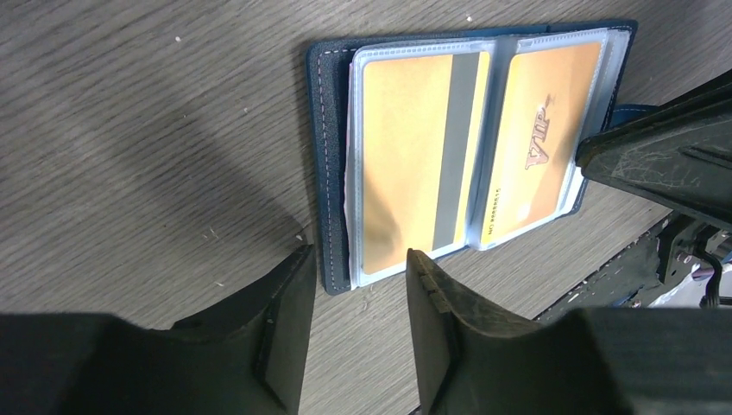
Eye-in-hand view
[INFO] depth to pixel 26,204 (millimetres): 104
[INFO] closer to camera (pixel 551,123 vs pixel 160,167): pixel 160,167
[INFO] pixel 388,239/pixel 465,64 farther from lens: pixel 388,239
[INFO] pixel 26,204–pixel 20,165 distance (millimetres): 12
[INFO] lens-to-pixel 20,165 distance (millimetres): 99
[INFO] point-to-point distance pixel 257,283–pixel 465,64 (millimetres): 105
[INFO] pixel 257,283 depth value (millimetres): 103
